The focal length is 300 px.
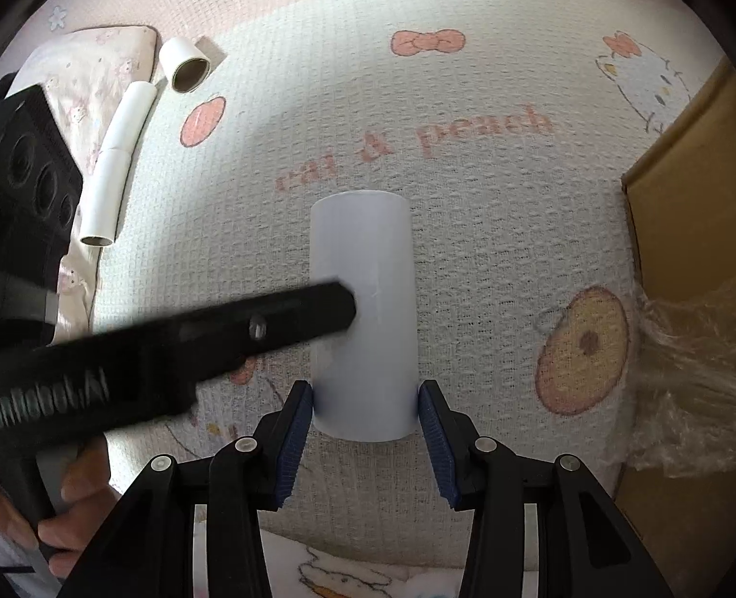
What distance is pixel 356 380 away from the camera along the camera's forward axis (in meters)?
0.11

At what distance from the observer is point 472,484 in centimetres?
6.2

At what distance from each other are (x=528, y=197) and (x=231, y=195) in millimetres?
160

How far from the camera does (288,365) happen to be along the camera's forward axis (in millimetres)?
141

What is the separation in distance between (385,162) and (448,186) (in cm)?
3.2

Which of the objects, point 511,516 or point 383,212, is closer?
point 511,516

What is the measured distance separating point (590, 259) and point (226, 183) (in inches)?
7.97

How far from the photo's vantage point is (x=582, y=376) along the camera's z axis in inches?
4.28

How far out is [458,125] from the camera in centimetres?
12.8

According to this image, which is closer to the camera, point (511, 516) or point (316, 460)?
point (511, 516)

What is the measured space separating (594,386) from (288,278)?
0.525 feet

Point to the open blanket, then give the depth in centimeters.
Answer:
[482, 254], 12.3 centimeters

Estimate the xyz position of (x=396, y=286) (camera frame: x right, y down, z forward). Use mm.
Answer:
(11, -5, 112)

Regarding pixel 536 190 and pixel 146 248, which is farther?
pixel 146 248

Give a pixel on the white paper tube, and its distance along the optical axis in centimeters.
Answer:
(364, 316), 10.8 centimeters

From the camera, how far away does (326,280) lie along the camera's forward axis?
0.11 meters

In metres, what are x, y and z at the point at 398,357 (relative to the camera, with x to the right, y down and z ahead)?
(0.011, 0.022, 0.110)

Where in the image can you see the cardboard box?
(689,215)

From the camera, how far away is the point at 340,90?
0.471ft

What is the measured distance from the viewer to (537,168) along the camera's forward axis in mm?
118
